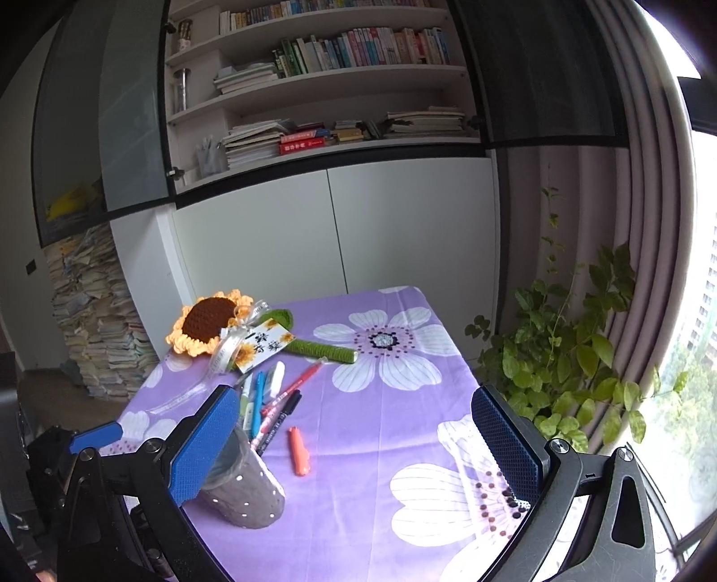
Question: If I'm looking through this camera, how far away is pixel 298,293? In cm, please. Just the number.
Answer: 87.6

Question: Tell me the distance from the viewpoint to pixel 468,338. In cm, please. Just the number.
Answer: 99.7

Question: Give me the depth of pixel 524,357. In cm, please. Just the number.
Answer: 51.4

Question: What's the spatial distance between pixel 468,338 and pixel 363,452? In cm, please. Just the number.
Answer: 84.3

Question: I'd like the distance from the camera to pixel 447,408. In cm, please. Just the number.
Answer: 30.8

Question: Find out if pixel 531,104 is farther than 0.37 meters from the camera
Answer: Yep

